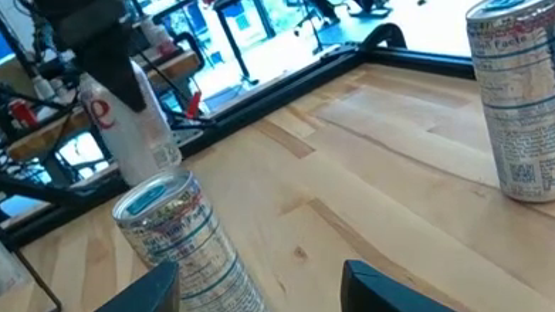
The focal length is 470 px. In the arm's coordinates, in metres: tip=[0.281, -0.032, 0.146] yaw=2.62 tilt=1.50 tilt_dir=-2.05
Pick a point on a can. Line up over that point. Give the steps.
Can: pixel (121, 118)
Where the gripper would land: below the picture
Gap right in the picture ≈ -0.122 m
Gap up in the picture ≈ 0.341 m
Picture right, in the arm's axes = (cos(yaw), sin(yaw)) = (cos(2.62), sin(2.62)) = (-0.867, 0.498)
Picture up, in the arm's axes = (-sin(yaw), cos(yaw)) = (-0.498, -0.867)
Move = gap right × picture right + gap up × picture up = -0.122 × (-0.867, 0.498) + 0.341 × (-0.498, -0.867) = (-0.064, -0.356) m
Goal = tip + move = (0.281, -0.032) + (-0.064, -0.356) = (0.217, -0.388) m
Distance to move = √((-0.064)² + (-0.356)²) = 0.362 m
Lined up to begin with (within 0.02 m)? 0.362 ≥ 0.02, so no
